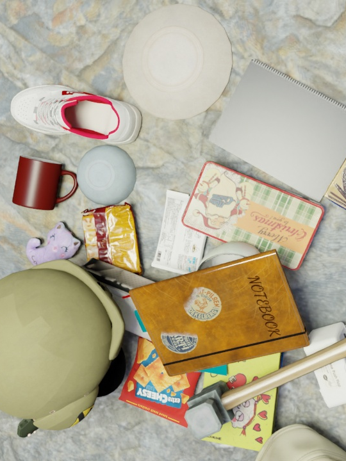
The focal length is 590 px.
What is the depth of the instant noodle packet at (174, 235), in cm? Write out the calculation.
Edge pixels: (189, 195), (172, 272)
Real size ≈ 13.4 cm
Size in pixels = √((189 - 172)² + (272 - 195)²) = 79 px
Depth = focal length × real size / size in pixels = 590 × 13.4 / 79 = 100.1 cm
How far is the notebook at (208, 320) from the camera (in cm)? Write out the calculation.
Edge pixels: (149, 336), (293, 296)
Real size ≈ 22.7 cm
Size in pixels = √((293 - 149)² + (336 - 296)²) = 149 px
Depth = focal length × real size / size in pixels = 590 × 22.7 / 149 = 89.9 cm
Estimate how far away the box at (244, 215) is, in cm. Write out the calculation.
Edge pixels: (192, 191), (312, 240)
Real size ≈ 20.6 cm
Size in pixels = √((312 - 192)² + (240 - 191)²) = 130 px
Depth = focal length × real size / size in pixels = 590 × 20.6 / 130 = 93.5 cm
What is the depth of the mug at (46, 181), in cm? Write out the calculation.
Edge pixels: (16, 178), (77, 188)
Real size ≈ 11.0 cm
Size in pixels = √((77 - 16)² + (188 - 178)²) = 62 px
Depth = focal length × real size / size in pixels = 590 × 11.0 / 62 = 104.7 cm
